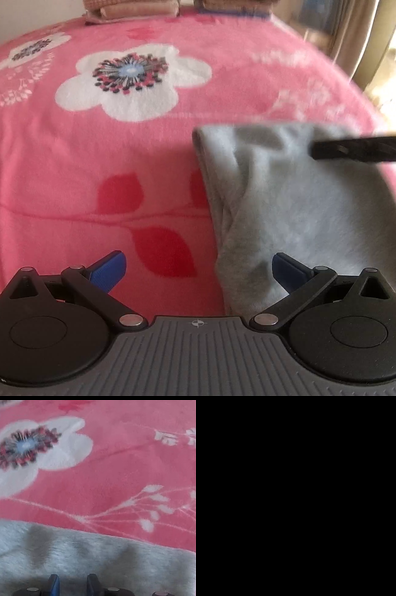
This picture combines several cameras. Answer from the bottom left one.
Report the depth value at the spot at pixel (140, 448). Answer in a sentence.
In this image, the depth of the spot at pixel (140, 448) is roughly 34.0 centimeters.
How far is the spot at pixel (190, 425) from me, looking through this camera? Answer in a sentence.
The distance from the camera to the spot at pixel (190, 425) is 37.7 centimeters.
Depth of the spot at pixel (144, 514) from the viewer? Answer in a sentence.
The spot at pixel (144, 514) is at a depth of 24.0 centimeters.
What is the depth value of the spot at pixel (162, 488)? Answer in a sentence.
The distance from the camera to the spot at pixel (162, 488) is 26.6 centimeters.
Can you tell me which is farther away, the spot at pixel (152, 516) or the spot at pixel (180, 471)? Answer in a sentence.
Depth comparison of the spot at pixel (152, 516) and the spot at pixel (180, 471): the farther is the spot at pixel (180, 471).
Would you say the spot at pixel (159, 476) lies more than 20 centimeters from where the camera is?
Yes.
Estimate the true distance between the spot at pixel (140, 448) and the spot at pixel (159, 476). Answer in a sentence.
The segment joining the spot at pixel (140, 448) and the spot at pixel (159, 476) has a length of 7.8 centimeters.
